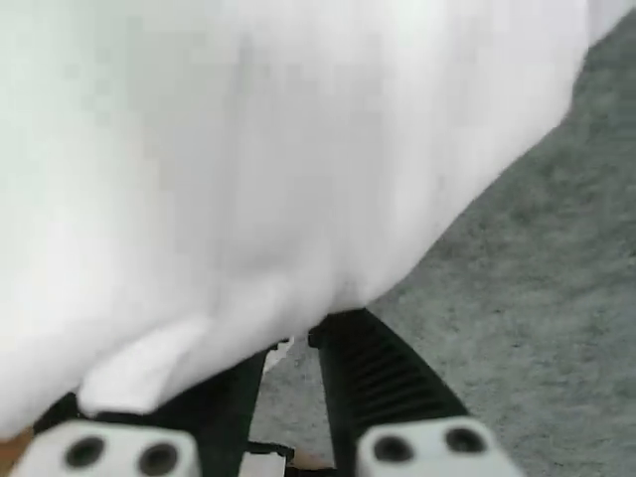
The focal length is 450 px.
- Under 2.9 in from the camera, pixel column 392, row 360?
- nope
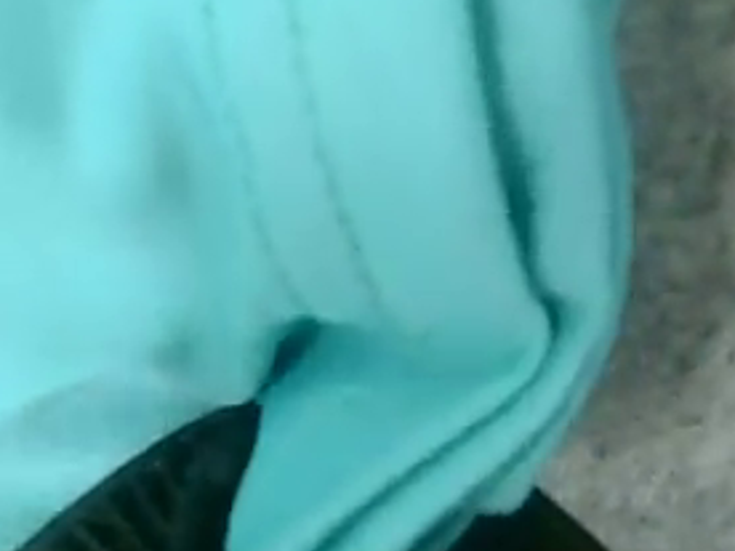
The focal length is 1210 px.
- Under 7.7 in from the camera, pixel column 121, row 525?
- yep
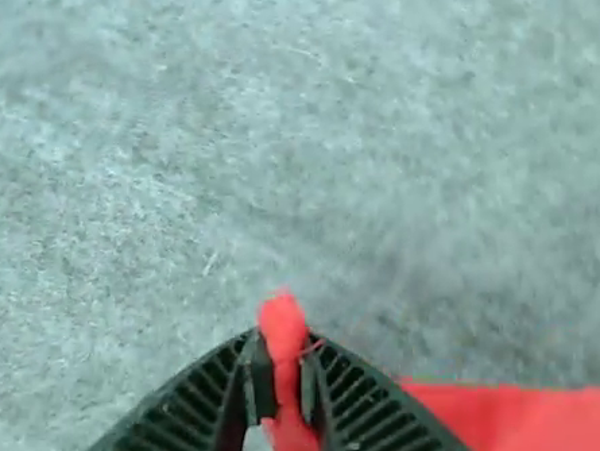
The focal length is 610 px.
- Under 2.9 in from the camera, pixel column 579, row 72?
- nope
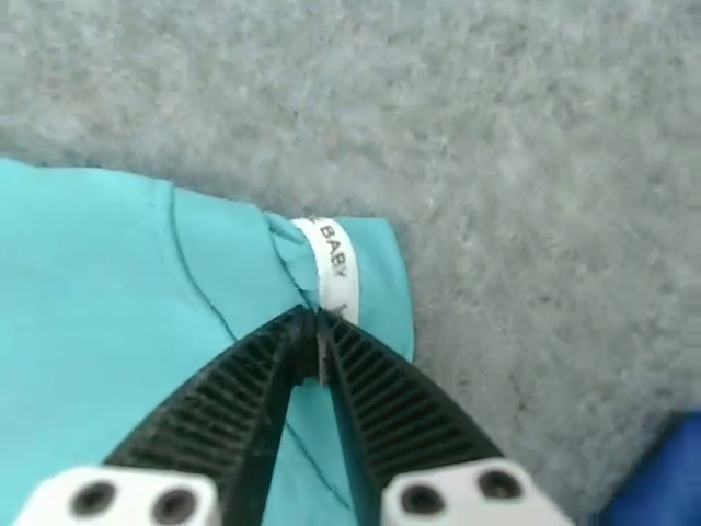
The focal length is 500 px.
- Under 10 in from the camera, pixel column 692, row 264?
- yep
